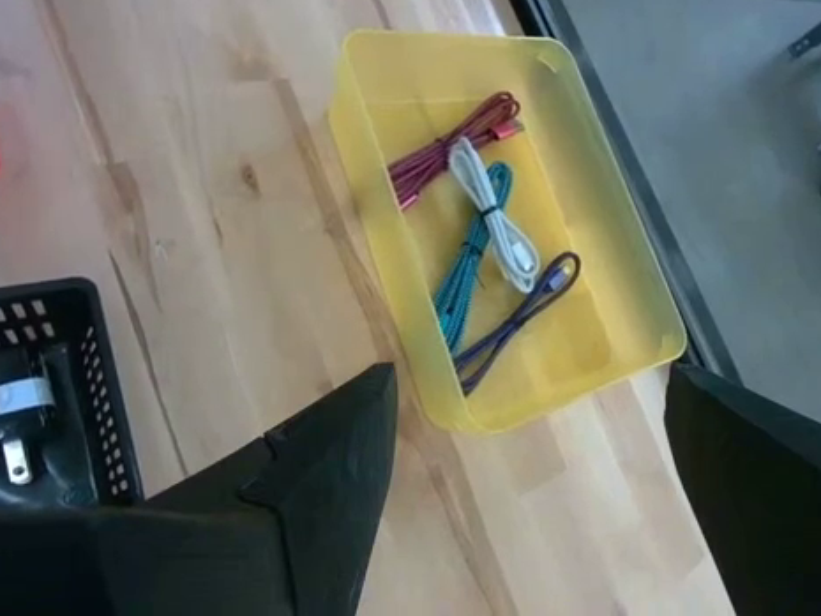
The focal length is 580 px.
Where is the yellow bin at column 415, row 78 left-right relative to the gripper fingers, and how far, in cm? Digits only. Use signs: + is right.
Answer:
-6.4
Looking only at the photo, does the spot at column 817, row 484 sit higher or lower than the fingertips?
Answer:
lower
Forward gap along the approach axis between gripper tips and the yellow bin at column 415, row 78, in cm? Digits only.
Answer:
34.6
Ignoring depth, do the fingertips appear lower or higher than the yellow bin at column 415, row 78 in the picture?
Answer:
lower
